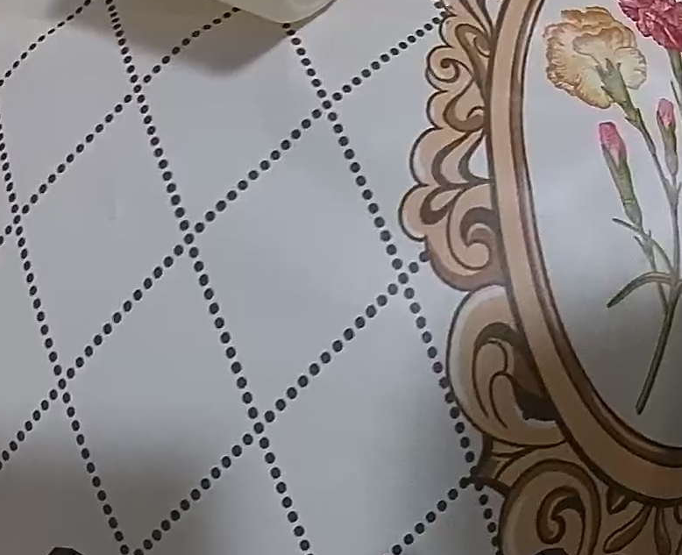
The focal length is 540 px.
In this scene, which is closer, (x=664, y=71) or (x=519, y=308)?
(x=519, y=308)

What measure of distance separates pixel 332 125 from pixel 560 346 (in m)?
0.103

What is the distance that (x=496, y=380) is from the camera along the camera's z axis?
16.1 centimetres

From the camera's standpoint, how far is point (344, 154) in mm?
174

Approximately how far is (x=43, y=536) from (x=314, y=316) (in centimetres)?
11.9

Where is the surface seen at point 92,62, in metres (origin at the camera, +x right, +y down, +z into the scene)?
(-0.092, -0.088, 0.181)

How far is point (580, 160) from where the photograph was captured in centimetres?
17.7

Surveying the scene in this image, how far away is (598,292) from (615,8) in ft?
0.432

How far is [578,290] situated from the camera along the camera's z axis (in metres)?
0.168

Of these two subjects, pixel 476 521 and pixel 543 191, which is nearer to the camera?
pixel 476 521

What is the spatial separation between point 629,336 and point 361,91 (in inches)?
4.80

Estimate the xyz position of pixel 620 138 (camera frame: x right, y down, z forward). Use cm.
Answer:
(10.3, -5.7, 17.9)

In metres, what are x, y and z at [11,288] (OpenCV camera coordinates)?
(-0.114, -0.001, 0.164)

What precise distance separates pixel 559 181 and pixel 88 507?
19.2 centimetres

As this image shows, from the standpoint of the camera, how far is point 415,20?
18.7 centimetres

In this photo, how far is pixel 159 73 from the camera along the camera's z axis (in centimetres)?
18.0

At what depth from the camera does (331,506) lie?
0.152 meters

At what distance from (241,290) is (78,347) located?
0.058 metres

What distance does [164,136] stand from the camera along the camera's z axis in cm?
17.5

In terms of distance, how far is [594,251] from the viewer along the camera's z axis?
0.170 metres
